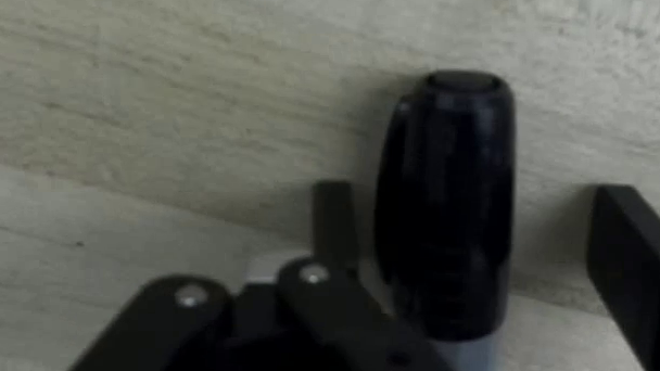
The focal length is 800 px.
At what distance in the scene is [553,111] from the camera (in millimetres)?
161

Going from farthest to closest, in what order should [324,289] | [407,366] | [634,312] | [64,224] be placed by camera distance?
[64,224] > [634,312] > [324,289] > [407,366]

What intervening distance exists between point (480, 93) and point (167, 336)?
0.07 metres

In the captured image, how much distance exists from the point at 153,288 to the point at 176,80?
51mm

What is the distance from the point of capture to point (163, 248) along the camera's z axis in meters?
0.17

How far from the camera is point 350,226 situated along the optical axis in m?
0.14

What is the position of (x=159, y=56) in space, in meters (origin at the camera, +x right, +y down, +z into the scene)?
(-0.033, -0.025, 0.154)

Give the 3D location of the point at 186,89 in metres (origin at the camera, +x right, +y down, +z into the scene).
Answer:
(-0.028, -0.019, 0.157)

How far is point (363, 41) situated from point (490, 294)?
0.05m

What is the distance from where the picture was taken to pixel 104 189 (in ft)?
0.54

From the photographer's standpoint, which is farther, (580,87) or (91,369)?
(580,87)

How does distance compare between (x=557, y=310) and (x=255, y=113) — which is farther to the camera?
(x=557, y=310)

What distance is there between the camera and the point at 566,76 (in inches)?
6.21

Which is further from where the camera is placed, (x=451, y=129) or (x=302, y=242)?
(x=302, y=242)

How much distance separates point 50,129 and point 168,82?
0.086 ft

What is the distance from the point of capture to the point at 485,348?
0.518 feet

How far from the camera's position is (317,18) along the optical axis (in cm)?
15.2

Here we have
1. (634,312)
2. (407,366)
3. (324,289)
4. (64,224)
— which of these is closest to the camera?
(407,366)

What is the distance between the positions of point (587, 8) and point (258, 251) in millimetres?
83

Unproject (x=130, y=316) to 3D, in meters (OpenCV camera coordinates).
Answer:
(-0.028, 0.018, 0.113)

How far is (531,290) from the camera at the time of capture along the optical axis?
0.18m

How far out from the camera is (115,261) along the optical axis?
0.564 ft
